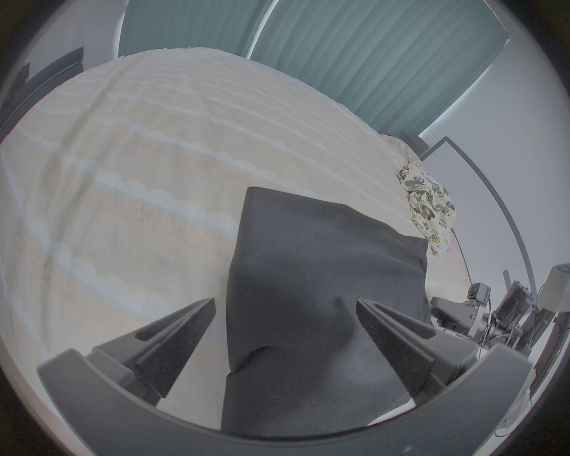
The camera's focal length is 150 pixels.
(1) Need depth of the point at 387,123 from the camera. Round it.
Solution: roughly 120 centimetres
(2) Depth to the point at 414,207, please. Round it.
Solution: roughly 40 centimetres
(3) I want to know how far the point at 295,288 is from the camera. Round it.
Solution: roughly 10 centimetres
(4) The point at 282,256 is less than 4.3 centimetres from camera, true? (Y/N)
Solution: N
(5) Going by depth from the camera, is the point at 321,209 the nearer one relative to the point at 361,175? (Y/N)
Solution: Y
